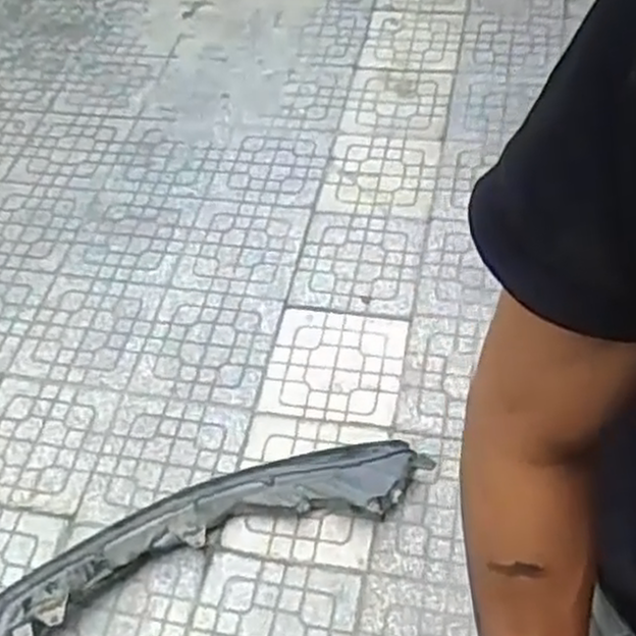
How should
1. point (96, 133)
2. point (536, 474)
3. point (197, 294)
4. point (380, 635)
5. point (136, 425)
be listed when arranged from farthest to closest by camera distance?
1. point (96, 133)
2. point (197, 294)
3. point (136, 425)
4. point (380, 635)
5. point (536, 474)

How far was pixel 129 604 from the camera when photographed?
1.444m

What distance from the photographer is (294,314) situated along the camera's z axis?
178.8 cm

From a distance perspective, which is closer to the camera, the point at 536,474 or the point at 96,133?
the point at 536,474

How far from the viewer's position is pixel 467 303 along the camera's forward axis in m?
1.764

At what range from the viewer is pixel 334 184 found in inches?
78.67

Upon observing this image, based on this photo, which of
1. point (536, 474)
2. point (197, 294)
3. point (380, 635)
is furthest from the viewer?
point (197, 294)

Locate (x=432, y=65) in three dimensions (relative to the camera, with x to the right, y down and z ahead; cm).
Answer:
(32.4, -71.4, 223.3)

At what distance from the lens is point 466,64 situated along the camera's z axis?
2.207m

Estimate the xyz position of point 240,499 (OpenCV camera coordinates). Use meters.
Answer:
(-0.145, 0.339, 1.486)

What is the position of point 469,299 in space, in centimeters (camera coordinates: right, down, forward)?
(33.7, -4.2, 176.9)

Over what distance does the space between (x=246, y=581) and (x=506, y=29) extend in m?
1.666

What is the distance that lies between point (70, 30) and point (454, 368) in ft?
5.588

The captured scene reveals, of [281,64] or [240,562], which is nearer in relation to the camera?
[240,562]

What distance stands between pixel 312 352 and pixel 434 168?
617 mm

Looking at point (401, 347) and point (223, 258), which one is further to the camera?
point (223, 258)

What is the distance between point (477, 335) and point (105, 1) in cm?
174.0

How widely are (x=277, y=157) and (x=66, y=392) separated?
80.8 centimetres

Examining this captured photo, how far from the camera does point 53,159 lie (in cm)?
216.5

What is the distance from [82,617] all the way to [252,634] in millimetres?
309

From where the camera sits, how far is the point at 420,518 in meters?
1.492

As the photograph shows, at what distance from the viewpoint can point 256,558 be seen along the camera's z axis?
4.903 ft

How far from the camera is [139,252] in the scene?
6.365ft
